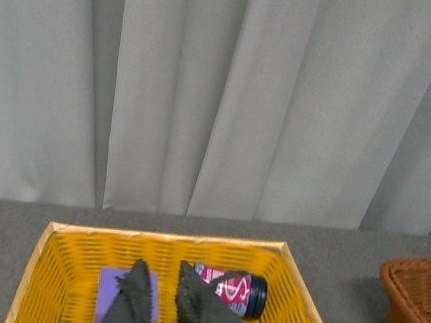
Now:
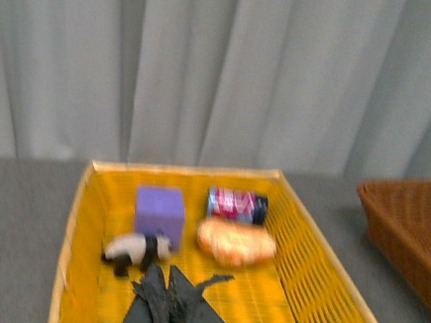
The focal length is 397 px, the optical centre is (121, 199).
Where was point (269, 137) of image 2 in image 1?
[273, 185]
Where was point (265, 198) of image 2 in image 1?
[263, 281]
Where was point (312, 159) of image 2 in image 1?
[324, 210]
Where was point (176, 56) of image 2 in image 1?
[162, 90]
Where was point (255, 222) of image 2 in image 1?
[249, 314]
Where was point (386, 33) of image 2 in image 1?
[427, 69]
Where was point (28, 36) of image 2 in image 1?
out of view
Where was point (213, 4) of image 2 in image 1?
[209, 27]
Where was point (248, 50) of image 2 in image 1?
[251, 86]
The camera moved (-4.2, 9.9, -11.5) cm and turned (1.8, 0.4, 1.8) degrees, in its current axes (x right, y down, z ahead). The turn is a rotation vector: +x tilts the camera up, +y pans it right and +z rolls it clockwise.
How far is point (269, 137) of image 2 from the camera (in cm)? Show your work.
Match in image 1: (273, 185)
Lens distortion: small
Without the rotation = (273, 185) rotated by (-1.8, -0.4, -1.8) degrees = (269, 193)
Shift in y = 193 - 137 = 56 px
Pixels from centre = 193 - 199 = -6 px
Depth = (focal length · move down - pixels from centre · move ahead) / shift = (397 · 9.9 - (-6) · (-11.5)) / 56 = (3930.3 - 69) / 56 = 3861.3 / 56 = 69.0 cm
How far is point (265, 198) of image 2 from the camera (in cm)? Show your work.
Match in image 1: (263, 281)
Lens distortion: small
Without the rotation = (263, 281) rotated by (-1.8, -0.4, -1.8) degrees = (264, 289)
Shift in y = 289 - 198 = 91 px
Pixels from centre = 289 - 199 = 90 px
Depth = (focal length · move down - pixels from centre · move ahead) / shift = (397 · 9.9 - 90 · (-11.5)) / 91 = (3930.3 - (-1035)) / 91 = 4965.3 / 91 = 54.6 cm
